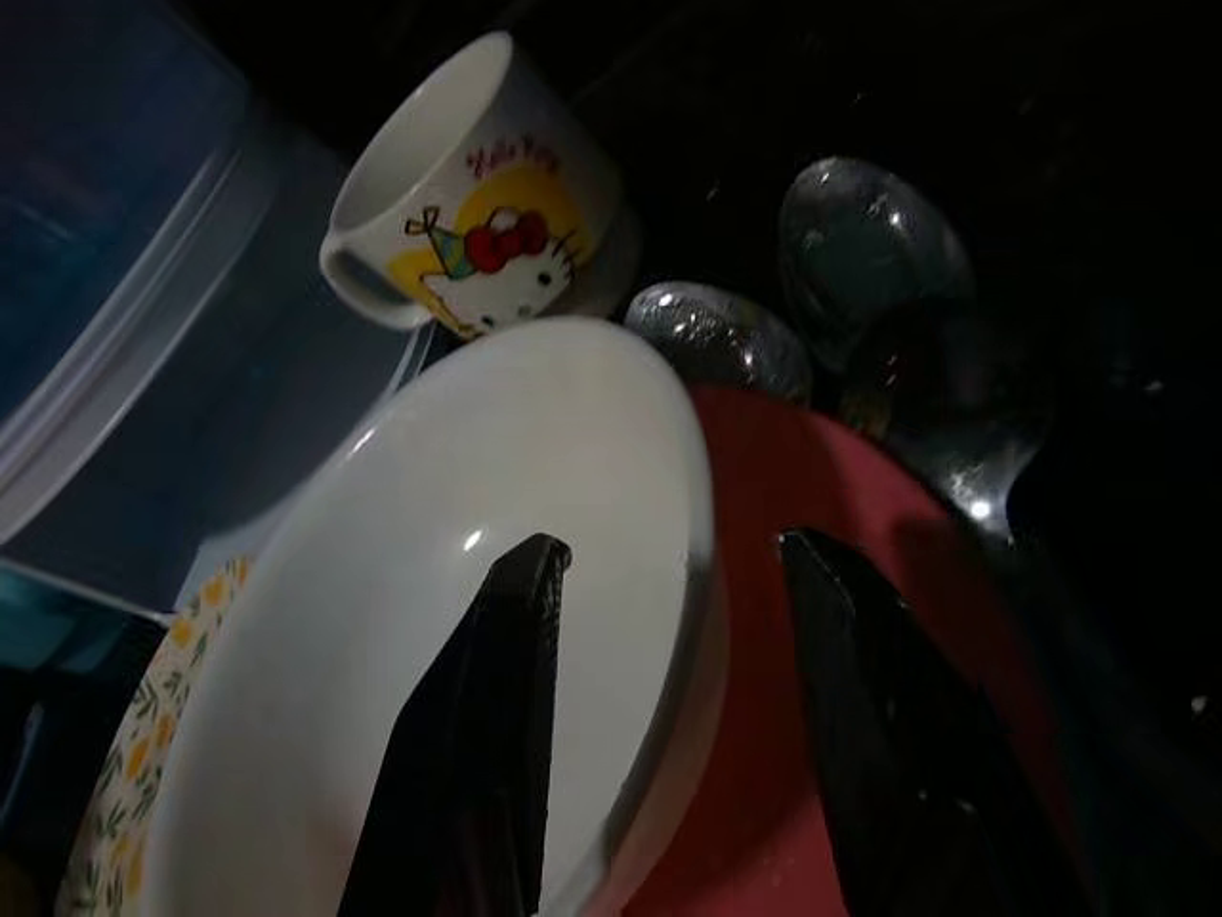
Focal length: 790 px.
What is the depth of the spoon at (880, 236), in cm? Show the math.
Real size ≈ 4.1 cm
Edges: (786, 290), (934, 207)
Apparent size = √((934 - 786)² + (290 - 207)²) = 170 px
Distance from the camera = focal length × real size / apparent size = 790 × 4.1 / 170 = 19.1 cm
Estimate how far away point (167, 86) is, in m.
0.333
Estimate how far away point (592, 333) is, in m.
0.165
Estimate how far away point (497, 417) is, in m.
0.195
